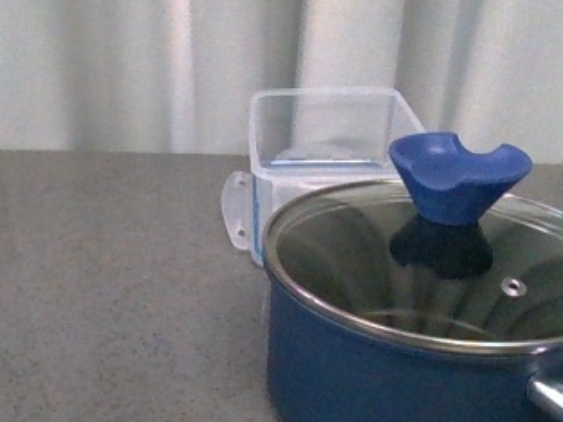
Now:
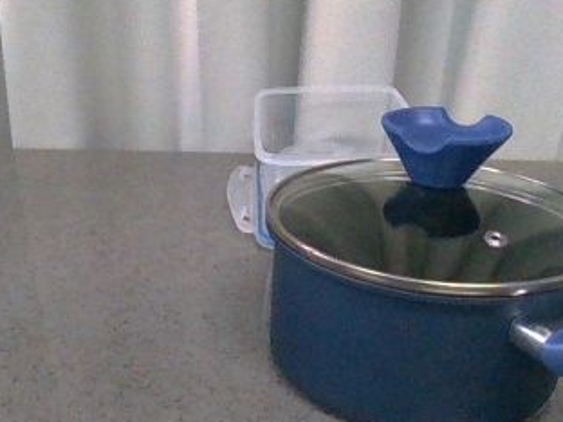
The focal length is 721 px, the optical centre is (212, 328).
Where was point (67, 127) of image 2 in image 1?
[55, 126]
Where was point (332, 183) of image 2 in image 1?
[334, 207]
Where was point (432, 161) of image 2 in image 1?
[443, 197]
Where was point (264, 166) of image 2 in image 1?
[260, 182]
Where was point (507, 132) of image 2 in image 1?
[526, 167]
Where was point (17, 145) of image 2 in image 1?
[1, 146]
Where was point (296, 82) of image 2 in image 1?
[294, 80]
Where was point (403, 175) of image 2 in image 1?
[408, 201]
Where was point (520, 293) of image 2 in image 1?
[539, 351]
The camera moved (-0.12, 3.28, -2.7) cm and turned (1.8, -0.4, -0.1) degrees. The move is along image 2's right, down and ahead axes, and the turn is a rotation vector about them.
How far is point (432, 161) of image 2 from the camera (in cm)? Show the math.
Match in image 1: (443, 197)
Lens distortion: small
With the camera's turn undone = (443, 197) rotated by (-1.8, 0.4, 0.1) degrees = (448, 220)
Shift in y = 220 − 161 = 59 px
Pixels from centre = 220 − 328 = -108 px
Depth = (focal length × move down − pixels from centre × move ahead) ÷ shift = (721 × 3.28 − (-108) × (-2.7)) ÷ 59 = (2364.88 − 291.6) ÷ 59 = 2073.28 ÷ 59 = 35.1 cm
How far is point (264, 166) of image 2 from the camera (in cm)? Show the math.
Match in image 1: (260, 182)
Lens distortion: small
With the camera's turn undone = (260, 182) rotated by (-1.8, 0.4, 0.1) degrees = (265, 205)
Shift in y = 205 − 166 = 39 px
Pixels from centre = 205 − 328 = -123 px
Depth = (focal length × move down − pixels from centre × move ahead) ÷ shift = (721 × 3.28 − (-123) × (-2.7)) ÷ 39 = (2364.88 − 332.1) ÷ 39 = 2032.78 ÷ 39 = 52.1 cm
